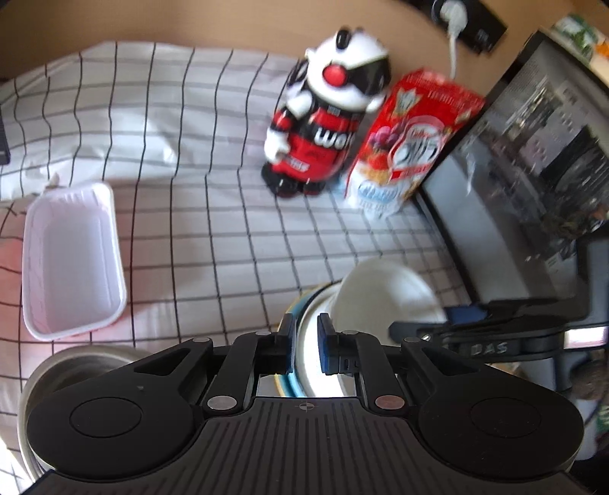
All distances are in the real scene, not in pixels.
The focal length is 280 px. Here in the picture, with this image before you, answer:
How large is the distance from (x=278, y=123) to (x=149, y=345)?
267mm

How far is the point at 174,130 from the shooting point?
0.998 feet

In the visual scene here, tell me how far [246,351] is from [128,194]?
1.040 feet

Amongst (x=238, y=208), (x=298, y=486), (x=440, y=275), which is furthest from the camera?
(x=440, y=275)

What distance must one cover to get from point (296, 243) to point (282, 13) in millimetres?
301

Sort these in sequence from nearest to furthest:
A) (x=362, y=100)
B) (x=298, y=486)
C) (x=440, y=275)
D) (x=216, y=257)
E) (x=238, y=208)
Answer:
(x=298, y=486) < (x=362, y=100) < (x=216, y=257) < (x=238, y=208) < (x=440, y=275)

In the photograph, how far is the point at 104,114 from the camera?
248 mm

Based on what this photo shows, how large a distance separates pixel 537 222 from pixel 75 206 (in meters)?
0.620

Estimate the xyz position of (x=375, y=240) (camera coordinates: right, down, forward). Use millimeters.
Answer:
(106, -16, 428)

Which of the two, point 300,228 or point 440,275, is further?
point 440,275

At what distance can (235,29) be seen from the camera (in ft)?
0.846

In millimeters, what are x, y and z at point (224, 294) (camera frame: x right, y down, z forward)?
(-87, 47, 297)

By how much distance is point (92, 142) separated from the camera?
0.263m

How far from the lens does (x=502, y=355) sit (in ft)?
0.430

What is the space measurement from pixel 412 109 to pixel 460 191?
197 mm

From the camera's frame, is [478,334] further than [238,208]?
No

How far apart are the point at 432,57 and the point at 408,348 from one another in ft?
1.499

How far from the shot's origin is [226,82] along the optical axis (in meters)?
0.328

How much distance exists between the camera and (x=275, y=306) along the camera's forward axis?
0.313m

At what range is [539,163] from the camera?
0.300 meters

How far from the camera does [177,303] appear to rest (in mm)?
271

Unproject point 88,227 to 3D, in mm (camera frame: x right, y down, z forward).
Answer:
(-253, -28, 263)

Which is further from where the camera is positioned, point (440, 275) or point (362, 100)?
point (440, 275)
